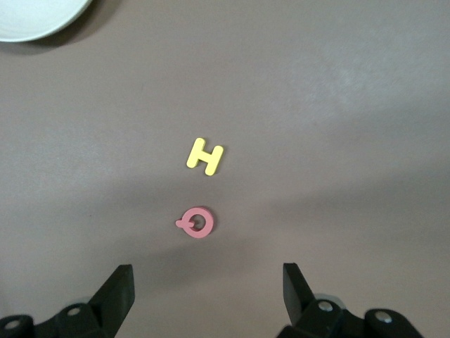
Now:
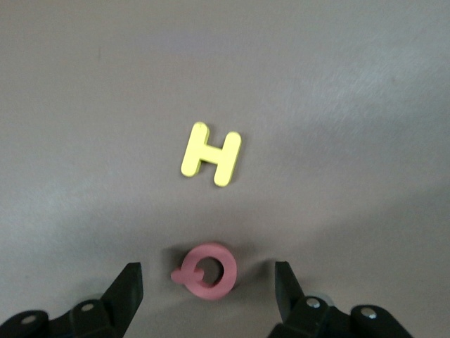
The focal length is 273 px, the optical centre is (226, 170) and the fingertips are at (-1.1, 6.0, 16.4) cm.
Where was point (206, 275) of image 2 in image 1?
[196, 224]
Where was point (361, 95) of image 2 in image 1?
[296, 130]
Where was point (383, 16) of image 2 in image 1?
[315, 85]
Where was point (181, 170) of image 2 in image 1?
[187, 164]
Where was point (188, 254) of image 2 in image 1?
[186, 211]
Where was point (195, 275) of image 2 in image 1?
[189, 224]
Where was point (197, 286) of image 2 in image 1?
[190, 230]
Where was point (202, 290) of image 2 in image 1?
[193, 232]
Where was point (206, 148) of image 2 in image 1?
[202, 153]
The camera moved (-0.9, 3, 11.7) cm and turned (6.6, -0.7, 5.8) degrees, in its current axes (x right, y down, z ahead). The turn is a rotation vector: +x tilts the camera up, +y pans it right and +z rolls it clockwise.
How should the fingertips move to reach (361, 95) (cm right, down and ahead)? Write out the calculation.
Same point in image 1: (296, 130)
Lens distortion: small
Without the rotation = (296, 130) rotated by (-6.6, 0.7, -5.8) degrees = (296, 155)
Shift in x = 296 - 361 = -65 px
Pixels from centre = 296 - 226 = 70 px
Depth = (focal length × move right - pixels from centre × move ahead) / shift = (273 × (-0.9) - 70 × 11.7) / (-65) = (-245.7 - 819) / (-65) = -1064.7 / (-65) = 16.4 cm
Right of the camera = (x - centre x) × depth / focal length = (361 - 226) × 16.4 / 273 = 8.1 cm
Down from the camera = (y - centre y) × depth / focal length = (95 - 170) × 16.4 / 273 = -4.5 cm
Offset = (right, down, depth) - fingertips = (8.1, -4.5, 16.4) - (-1.1, 6.0, 16.4) = (9.2, -10.5, 0.0) cm
Would closing now pinch that exact spot? no
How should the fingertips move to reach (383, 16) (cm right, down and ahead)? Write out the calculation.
Same point in image 1: (315, 85)
Lens distortion: small
Without the rotation = (315, 85) rotated by (-6.6, 0.7, -5.8) degrees = (309, 110)
Shift in y = 110 - 16 = 94 px
Pixels from centre = 110 - 170 = -60 px
Depth = (focal length × move down - pixels from centre × move ahead) / shift = (273 × 3 - (-60) × 11.7) / 94 = (819 - (-702)) / 94 = 1521 / 94 = 16.2 cm
Right of the camera = (x - centre x) × depth / focal length = (383 - 226) × 16.2 / 273 = 9.3 cm
Down from the camera = (y - centre y) × depth / focal length = (16 - 170) × 16.2 / 273 = -9.1 cm
Offset = (right, down, depth) - fingertips = (9.3, -9.1, 16.2) - (-1.1, 6.0, 16.4) = (10.4, -15.1, -0.2) cm
Would closing now pinch that exact spot? no
